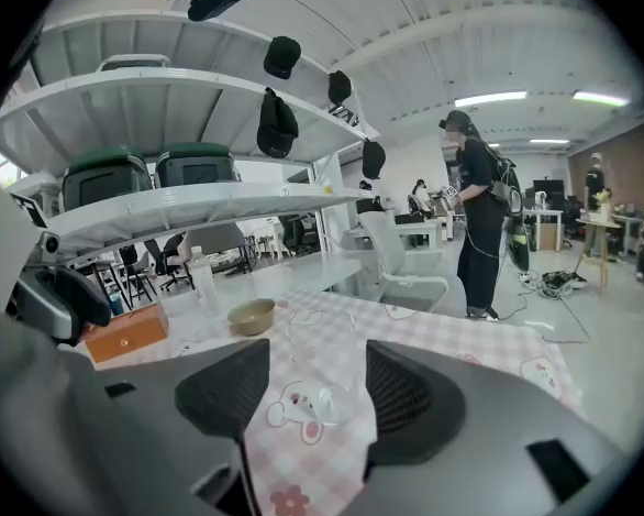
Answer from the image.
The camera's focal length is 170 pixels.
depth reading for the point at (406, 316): 31.3 cm
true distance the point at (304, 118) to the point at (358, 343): 95.8 cm
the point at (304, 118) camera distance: 68.5 cm
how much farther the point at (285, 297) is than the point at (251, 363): 44.9 cm
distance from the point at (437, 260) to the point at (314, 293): 99.2 cm
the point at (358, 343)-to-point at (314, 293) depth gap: 24.5 cm
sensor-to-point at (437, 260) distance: 103.6 cm
